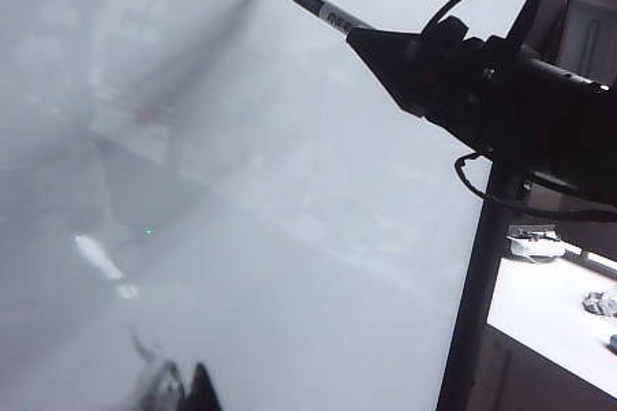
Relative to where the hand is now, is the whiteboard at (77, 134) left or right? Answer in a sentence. To grasp the whiteboard at (77, 134), the jaws have to slide left.
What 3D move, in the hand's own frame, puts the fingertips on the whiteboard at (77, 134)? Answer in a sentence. Using the gripper's own axes, the move from the fingertips to the whiteboard at (77, 134) is 9.8 cm to the left, 10.9 cm down and 28.0 cm forward.
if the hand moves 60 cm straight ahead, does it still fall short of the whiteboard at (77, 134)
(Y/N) N
